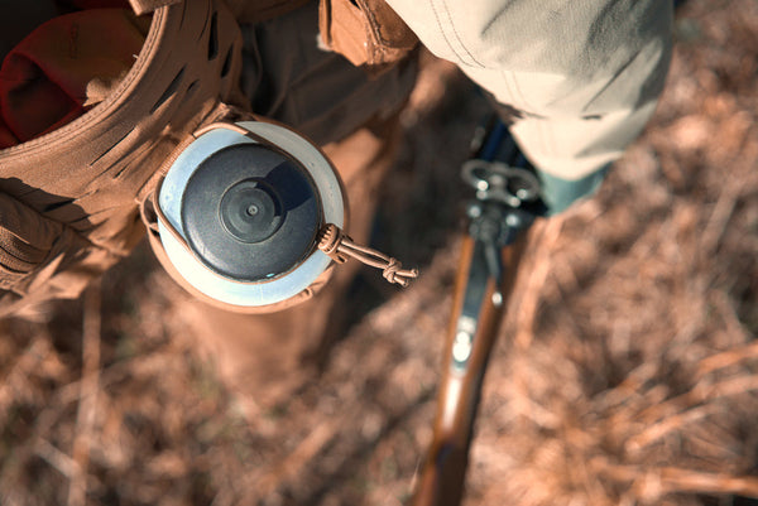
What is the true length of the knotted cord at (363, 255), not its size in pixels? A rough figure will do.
50 millimeters.
